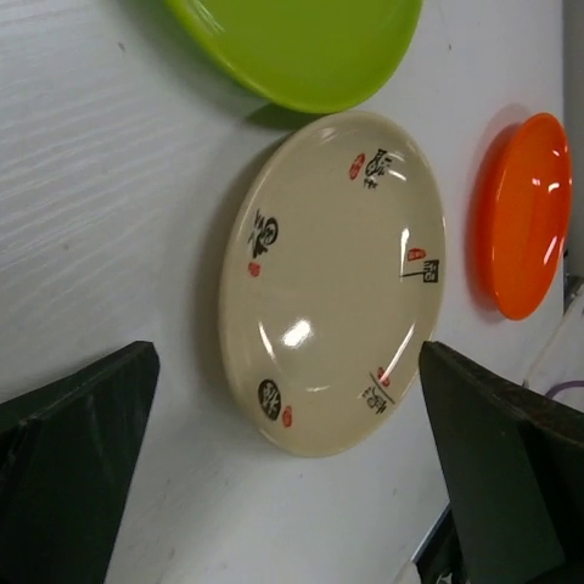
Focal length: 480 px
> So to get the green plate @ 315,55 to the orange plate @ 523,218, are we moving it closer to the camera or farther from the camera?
Farther
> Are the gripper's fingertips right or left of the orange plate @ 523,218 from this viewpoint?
Left
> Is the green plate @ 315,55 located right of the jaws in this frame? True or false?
True
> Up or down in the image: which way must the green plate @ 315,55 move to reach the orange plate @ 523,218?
Down
